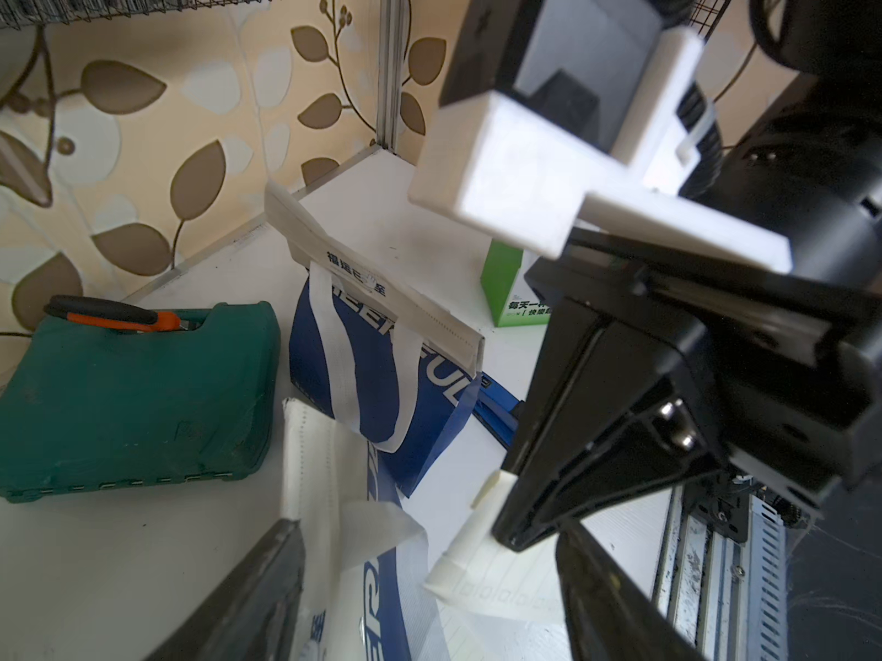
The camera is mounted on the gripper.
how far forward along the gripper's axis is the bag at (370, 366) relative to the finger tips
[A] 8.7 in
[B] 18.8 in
A
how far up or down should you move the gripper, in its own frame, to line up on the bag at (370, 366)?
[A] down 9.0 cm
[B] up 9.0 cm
A
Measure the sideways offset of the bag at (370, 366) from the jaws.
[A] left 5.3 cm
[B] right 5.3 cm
A
